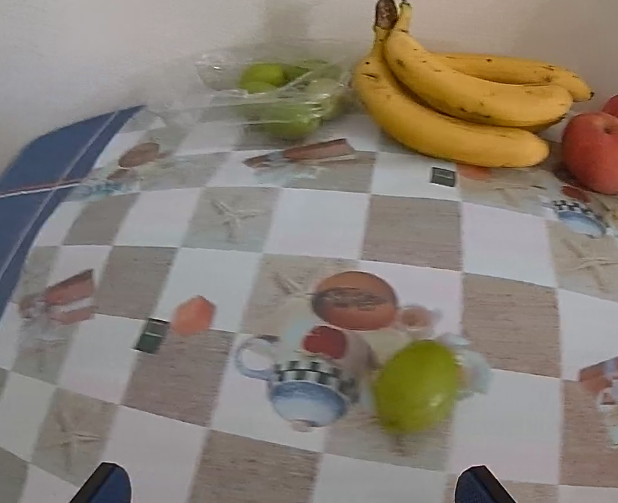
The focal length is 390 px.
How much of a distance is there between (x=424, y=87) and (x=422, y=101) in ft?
0.054

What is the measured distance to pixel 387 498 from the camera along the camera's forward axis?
0.529 feet

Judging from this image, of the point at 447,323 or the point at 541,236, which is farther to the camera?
the point at 541,236

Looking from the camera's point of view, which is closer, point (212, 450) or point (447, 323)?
point (212, 450)

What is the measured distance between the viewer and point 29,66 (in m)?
0.449

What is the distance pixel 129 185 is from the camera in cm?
35.0

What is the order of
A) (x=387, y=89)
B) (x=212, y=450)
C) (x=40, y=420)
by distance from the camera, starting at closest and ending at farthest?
(x=212, y=450) → (x=40, y=420) → (x=387, y=89)

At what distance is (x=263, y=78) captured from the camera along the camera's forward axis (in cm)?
38.4

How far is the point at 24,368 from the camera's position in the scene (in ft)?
0.800

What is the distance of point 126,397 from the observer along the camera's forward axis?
217 mm

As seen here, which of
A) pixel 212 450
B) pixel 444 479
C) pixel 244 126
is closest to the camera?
pixel 444 479

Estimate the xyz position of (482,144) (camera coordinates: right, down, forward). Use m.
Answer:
(0.133, -0.090, 0.280)

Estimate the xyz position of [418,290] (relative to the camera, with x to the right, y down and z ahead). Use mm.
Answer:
(67, 22, 233)

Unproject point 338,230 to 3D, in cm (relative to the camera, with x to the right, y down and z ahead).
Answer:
(2.0, -1.5, 27.0)

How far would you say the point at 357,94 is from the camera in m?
0.319

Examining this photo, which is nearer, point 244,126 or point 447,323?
point 447,323

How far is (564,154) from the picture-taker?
11.08 inches

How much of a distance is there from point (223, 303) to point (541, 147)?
276mm

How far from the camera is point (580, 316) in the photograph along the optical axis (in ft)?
0.674

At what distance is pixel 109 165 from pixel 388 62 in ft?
0.994

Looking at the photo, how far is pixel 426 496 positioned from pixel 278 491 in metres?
0.076

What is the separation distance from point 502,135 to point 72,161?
1.548ft

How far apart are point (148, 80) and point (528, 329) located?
50.4 centimetres
